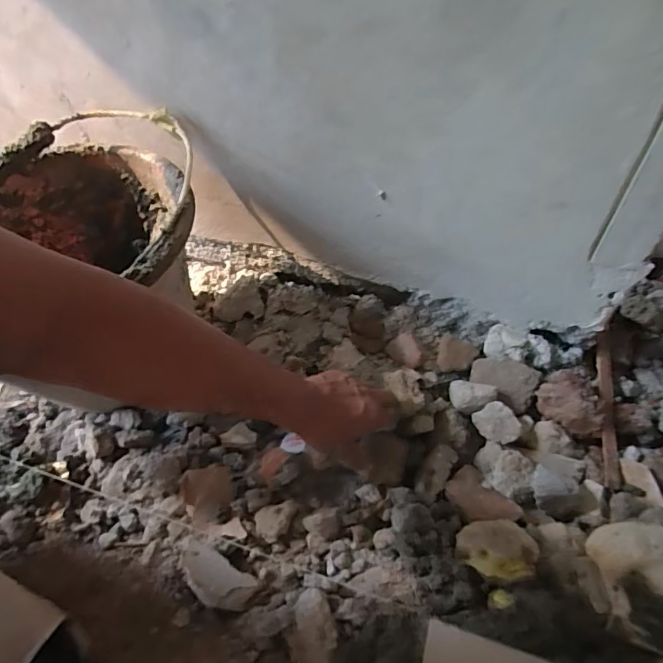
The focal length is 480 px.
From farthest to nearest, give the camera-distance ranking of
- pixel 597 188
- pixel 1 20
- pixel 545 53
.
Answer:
1. pixel 1 20
2. pixel 597 188
3. pixel 545 53

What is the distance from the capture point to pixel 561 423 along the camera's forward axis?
540 mm

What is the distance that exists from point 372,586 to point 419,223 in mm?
367

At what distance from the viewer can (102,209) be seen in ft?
1.83

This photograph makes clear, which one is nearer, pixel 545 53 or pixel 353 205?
pixel 545 53

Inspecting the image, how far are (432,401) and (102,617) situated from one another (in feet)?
1.26

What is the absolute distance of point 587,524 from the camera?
1.589ft

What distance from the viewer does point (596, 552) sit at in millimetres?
443

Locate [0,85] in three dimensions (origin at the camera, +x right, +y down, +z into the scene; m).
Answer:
(-0.395, -0.293, 0.567)

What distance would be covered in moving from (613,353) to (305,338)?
38.9 centimetres

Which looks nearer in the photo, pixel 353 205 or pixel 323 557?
pixel 323 557

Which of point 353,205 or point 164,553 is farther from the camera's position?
point 353,205

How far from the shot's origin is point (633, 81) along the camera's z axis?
368 millimetres

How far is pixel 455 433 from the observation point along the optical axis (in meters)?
0.54

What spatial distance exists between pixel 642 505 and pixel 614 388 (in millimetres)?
145

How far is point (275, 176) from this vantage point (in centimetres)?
53.9

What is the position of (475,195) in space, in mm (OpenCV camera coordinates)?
(144, -136, 476)

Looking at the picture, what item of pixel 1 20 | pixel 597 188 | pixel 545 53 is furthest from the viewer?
pixel 1 20

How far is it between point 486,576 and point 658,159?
39.0 centimetres

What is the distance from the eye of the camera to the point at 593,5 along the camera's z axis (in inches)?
13.42

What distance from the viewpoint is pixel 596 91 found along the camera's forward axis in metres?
0.38

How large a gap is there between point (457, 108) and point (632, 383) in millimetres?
404

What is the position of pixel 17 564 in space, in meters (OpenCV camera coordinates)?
(-0.293, 0.218, 0.444)
